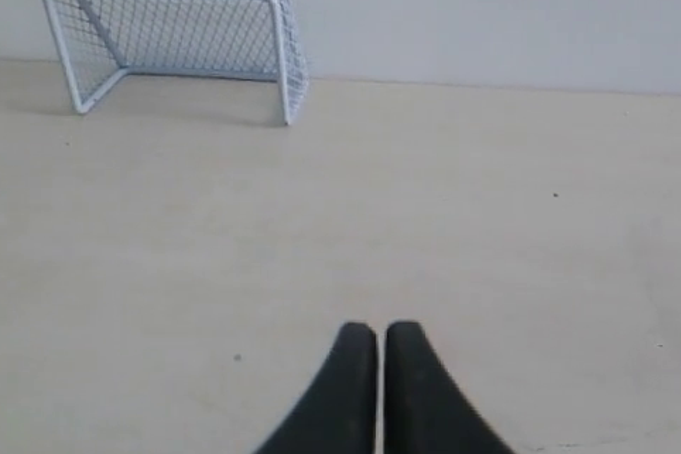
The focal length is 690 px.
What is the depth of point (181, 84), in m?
0.69
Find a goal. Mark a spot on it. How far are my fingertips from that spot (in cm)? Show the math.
Where the fingertips would meet: at (385, 370), depth ≈ 12.0 cm
Goal: at (116, 28), depth ≈ 66.8 cm
Forward = object depth − fingertip depth = 66.8 − 12.0 = 54.8 cm
Right of the fingertips ≈ -25.9 cm
Down from the fingertips ≈ -18.1 cm
Distance = √(forward² + right² + down²) = √(54.8² + (-25.9)² + (-18.1)²) = 63.3 cm
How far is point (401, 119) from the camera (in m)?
0.63
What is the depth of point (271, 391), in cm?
39.4
